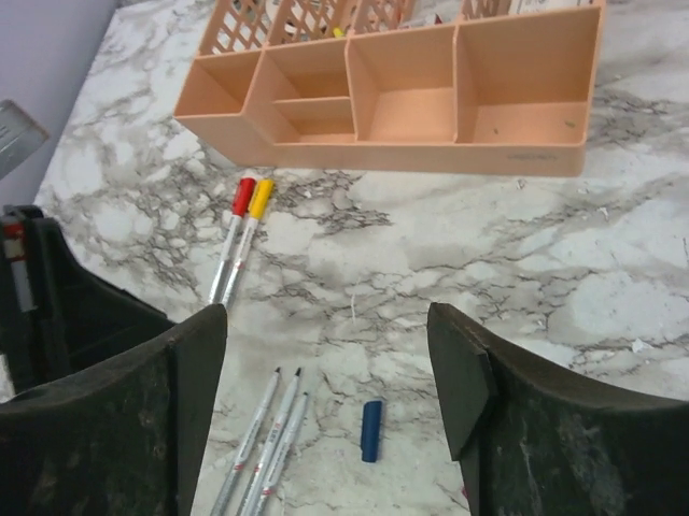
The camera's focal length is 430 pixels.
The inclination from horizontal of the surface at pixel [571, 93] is 89°.
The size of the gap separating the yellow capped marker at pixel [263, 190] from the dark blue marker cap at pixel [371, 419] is 155 millimetres.
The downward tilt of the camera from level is 59°.
